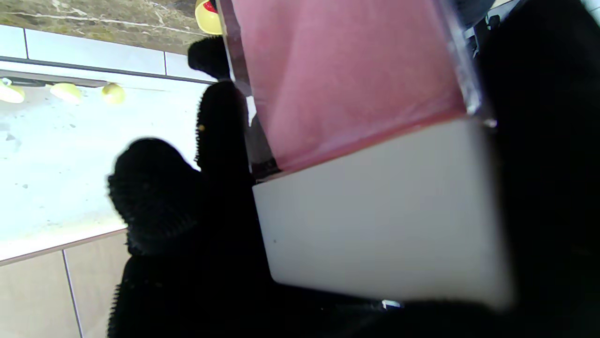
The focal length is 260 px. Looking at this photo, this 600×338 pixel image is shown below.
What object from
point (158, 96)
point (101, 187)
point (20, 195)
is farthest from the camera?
point (158, 96)

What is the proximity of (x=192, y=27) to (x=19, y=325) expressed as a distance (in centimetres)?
55.8

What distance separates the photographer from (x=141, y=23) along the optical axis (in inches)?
16.98

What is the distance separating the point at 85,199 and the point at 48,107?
0.591 feet

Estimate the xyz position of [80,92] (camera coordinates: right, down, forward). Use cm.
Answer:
(-41.3, -14.7, 49.7)

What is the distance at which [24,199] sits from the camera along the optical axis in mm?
424

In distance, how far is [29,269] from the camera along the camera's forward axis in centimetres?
40.5

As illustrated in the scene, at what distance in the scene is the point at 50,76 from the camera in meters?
0.46

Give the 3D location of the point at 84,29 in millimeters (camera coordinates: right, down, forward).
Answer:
(-345, -230, 420)

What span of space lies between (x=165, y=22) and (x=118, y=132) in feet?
0.82

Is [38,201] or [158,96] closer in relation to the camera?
[38,201]

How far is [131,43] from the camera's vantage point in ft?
1.59

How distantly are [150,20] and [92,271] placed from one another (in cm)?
45.5

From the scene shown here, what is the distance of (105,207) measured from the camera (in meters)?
0.50

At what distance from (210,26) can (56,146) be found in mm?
358

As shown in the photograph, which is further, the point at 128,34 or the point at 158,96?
the point at 158,96

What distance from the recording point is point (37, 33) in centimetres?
41.3

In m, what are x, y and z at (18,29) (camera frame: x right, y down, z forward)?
(-0.431, -0.218, 0.392)

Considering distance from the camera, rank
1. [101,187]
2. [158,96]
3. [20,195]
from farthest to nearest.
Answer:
[158,96], [101,187], [20,195]

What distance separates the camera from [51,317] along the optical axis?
40.7 cm

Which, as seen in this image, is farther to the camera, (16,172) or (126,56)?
(126,56)

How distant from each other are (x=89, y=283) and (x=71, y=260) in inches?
1.98

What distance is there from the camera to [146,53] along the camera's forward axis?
53.7 cm
